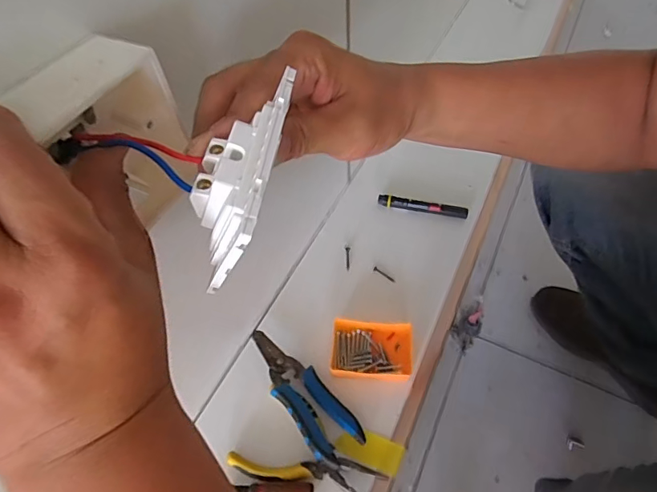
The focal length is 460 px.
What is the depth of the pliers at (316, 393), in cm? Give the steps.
Opposite edges: (256, 330), (363, 444)
Physical size across the view ≈ 17.1 cm
Apparent size = √((363 - 256)² + (444 - 330)²) = 156 px
Depth = focal length · physical size / apparent size = 460 · 17.1 / 156 = 50.4 cm
